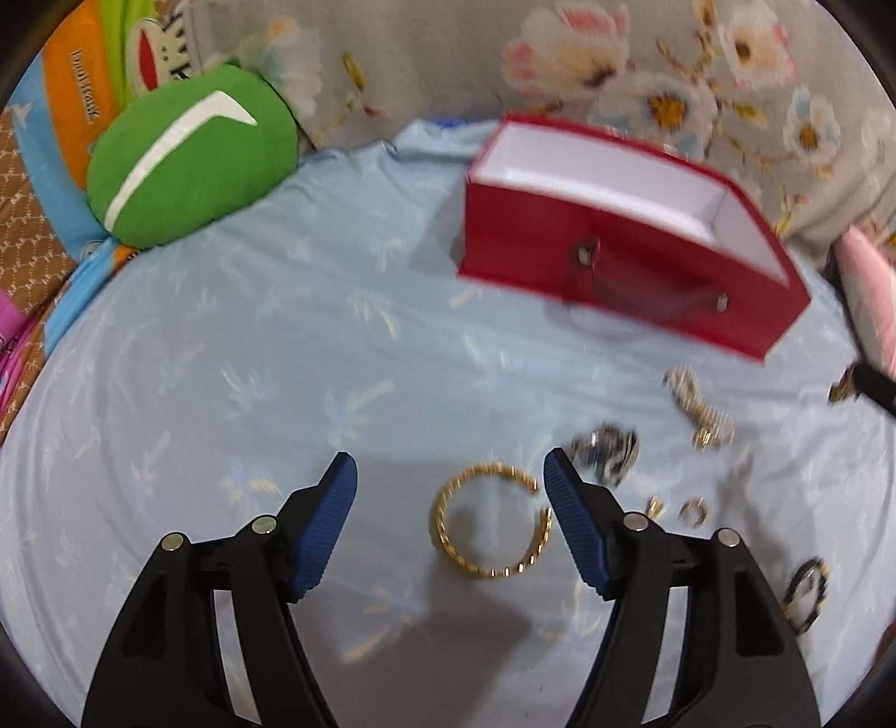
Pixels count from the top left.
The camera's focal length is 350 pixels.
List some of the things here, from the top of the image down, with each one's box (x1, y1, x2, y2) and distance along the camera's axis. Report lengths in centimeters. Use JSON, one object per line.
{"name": "red box", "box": [460, 115, 810, 360], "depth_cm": 21.2}
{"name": "gold bangle", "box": [433, 462, 552, 578], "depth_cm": 15.1}
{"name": "gold ring", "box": [645, 496, 665, 521], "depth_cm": 15.6}
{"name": "gold ring", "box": [679, 498, 708, 528], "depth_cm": 15.2}

